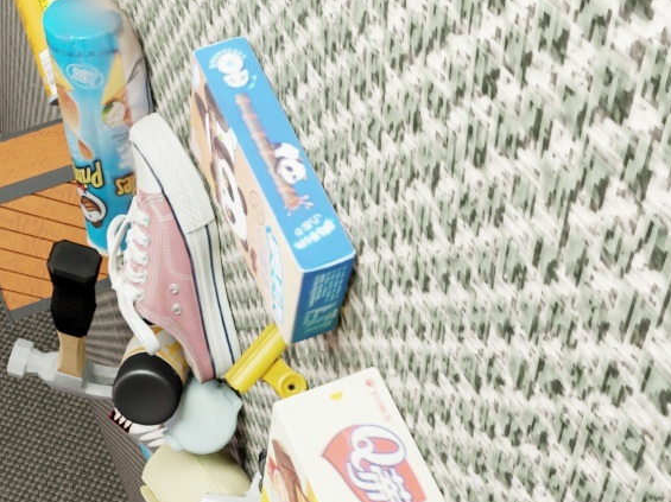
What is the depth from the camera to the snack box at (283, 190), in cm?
60.8
